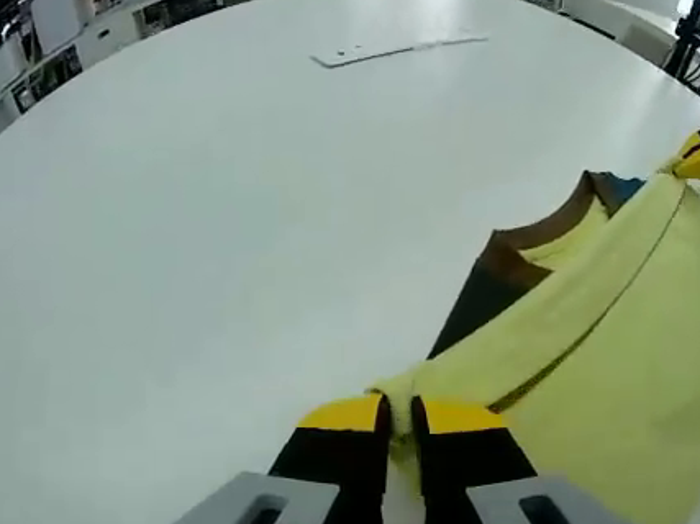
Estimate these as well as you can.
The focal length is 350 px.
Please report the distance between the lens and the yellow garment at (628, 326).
6.0 inches.

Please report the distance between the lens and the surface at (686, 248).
7.0 inches.

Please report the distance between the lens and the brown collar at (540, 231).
8.1 inches.

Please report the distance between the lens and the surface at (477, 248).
8.1 inches.

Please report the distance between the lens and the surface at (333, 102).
12.6 inches.

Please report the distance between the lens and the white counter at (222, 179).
10.3 inches.

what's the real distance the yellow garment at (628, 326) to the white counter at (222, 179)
12.1 inches.

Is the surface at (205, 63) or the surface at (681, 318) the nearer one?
The surface at (681, 318).

